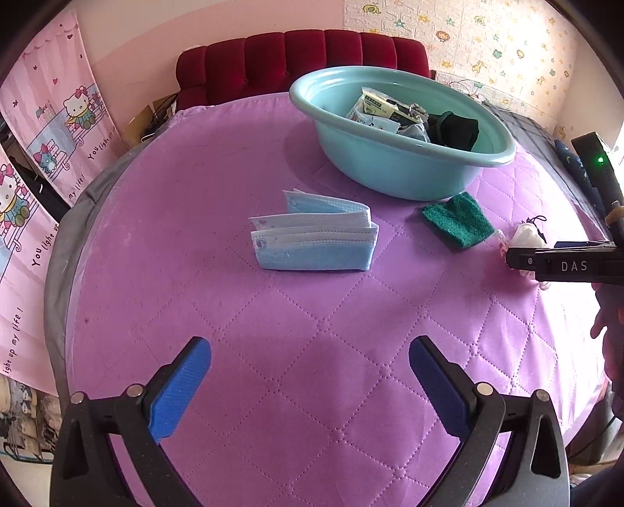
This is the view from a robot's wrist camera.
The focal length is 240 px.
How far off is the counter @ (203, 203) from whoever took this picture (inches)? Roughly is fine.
10
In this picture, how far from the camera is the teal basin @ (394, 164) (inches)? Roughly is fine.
7
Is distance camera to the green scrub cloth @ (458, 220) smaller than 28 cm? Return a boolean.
true
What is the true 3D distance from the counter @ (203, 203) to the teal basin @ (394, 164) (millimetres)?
205
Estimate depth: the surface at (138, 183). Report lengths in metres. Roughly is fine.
0.27
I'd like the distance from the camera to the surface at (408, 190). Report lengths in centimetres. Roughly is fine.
22
